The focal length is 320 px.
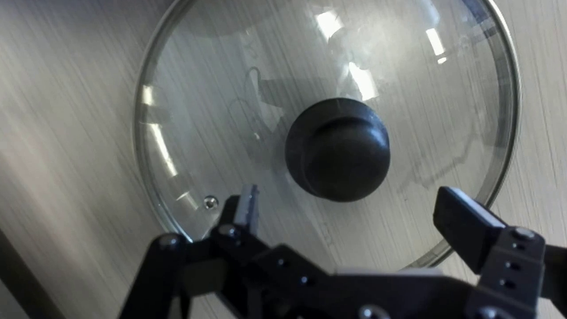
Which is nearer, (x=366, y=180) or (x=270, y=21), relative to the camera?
(x=366, y=180)

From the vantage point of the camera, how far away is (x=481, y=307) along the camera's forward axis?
7.4 cm

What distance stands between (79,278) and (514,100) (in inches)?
13.27

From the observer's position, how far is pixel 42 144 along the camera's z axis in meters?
0.22

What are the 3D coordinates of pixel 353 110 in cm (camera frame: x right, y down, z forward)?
(3.6, -2.6, 17.0)

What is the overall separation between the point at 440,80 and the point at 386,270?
0.479 ft

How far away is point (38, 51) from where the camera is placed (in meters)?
0.20

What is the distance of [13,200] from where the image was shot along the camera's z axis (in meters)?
0.23

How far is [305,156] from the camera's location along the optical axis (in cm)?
16.4

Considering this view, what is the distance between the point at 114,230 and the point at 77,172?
0.05 metres

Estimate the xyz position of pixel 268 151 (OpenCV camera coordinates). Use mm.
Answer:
(-11, -6, 226)

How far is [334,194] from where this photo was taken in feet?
0.55

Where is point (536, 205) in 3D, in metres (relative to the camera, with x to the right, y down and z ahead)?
(0.189, 0.034, 0.244)

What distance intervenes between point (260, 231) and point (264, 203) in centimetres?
2.3

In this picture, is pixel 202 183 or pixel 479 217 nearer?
pixel 479 217

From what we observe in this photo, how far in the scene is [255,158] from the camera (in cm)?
22.7

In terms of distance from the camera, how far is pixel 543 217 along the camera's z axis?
24.7cm

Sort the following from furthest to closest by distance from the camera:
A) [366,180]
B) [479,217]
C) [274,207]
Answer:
[274,207] > [366,180] > [479,217]

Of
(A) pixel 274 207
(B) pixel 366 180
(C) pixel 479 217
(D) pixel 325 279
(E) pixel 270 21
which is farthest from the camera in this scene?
(A) pixel 274 207

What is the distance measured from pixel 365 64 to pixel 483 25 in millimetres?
79

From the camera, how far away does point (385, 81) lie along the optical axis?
8.53 inches

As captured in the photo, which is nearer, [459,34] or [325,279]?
[325,279]

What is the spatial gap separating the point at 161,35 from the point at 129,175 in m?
0.10
